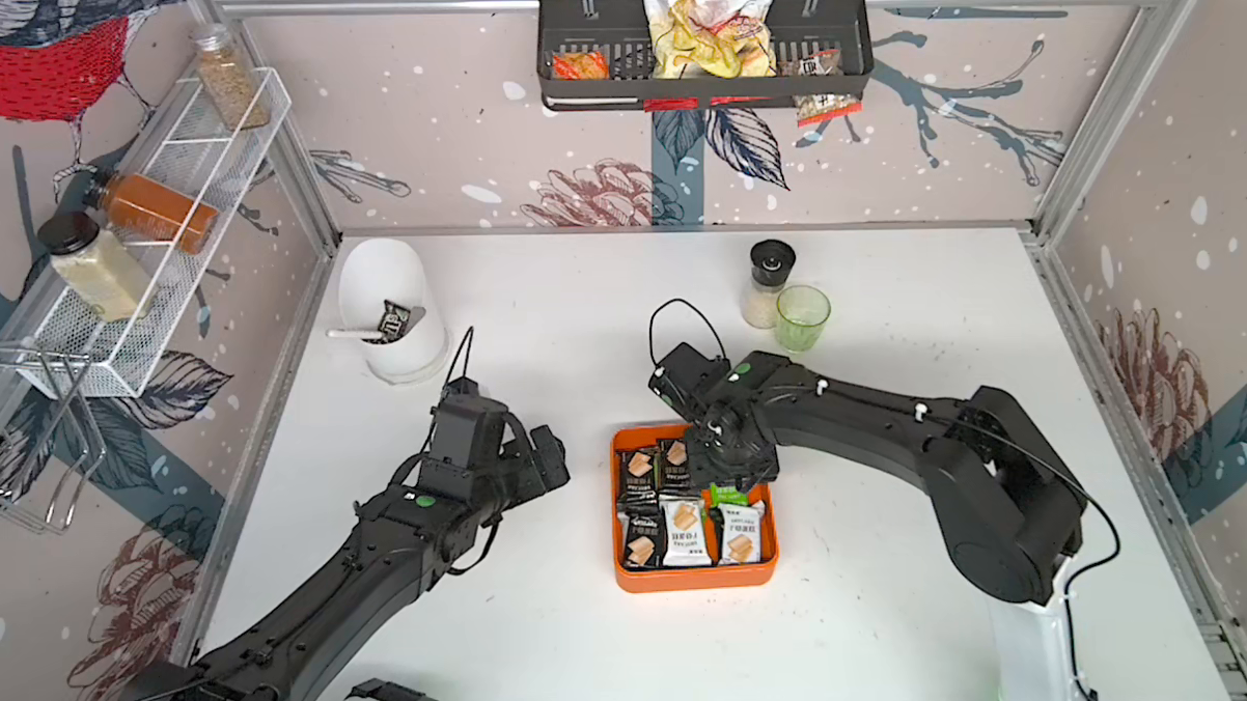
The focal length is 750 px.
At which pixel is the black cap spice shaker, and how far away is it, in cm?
(773, 262), 103.1 cm
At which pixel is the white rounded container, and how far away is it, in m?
(385, 298), 1.059 m
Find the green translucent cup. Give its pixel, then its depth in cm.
(802, 312), 107.3 cm
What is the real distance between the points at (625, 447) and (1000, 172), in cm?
76.7
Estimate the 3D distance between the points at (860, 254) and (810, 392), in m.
0.60
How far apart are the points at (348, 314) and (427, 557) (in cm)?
48.2
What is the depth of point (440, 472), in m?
0.67
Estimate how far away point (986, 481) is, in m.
0.52
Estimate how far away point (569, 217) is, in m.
1.26
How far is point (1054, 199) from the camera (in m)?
1.21
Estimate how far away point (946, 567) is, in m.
0.56
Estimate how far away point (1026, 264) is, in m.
1.19
